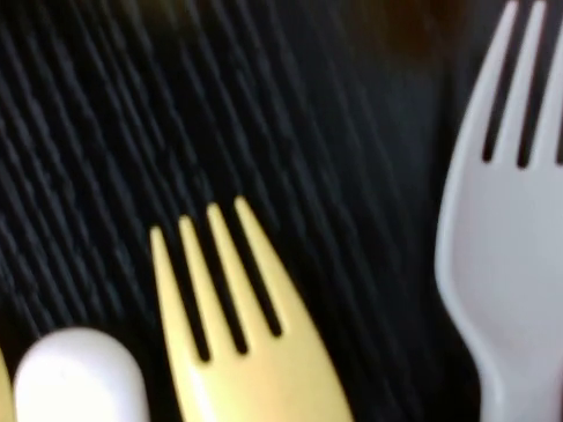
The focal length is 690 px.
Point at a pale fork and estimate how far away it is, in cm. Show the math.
Location: (264, 409)
Edges: (180, 408), (329, 362)
Apparent size = √((329 − 180)² + (408 − 362)²) = 156 px
Actual size ≈ 2.5 cm
Depth = focal length × actual size / apparent size = 690 × 2.5 / 156 = 11.1 cm
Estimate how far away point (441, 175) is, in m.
0.116
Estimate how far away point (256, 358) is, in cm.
11.0
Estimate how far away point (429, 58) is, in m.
0.114
